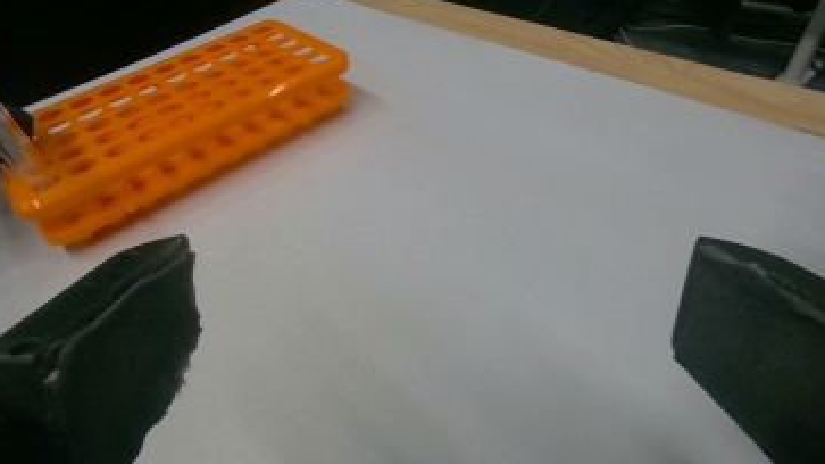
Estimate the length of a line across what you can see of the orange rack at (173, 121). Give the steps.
Actual size ≈ 23.8 cm
Edge pixels: (10, 200), (336, 48)
Size in the image = √((336 − 10)² + (200 − 48)²) = 360 px
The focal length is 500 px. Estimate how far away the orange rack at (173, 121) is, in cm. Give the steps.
Distance from the camera = focal length × actual size ÷ size in the image = 500 × 23.8 ÷ 360 = 33.1 cm
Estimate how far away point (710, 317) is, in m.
0.08
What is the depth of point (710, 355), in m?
0.08
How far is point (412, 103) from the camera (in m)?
0.40
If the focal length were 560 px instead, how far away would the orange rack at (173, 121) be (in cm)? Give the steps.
Distance from the camera = focal length × actual size ÷ size in the image = 560 × 23.8 ÷ 360 = 37.0 cm
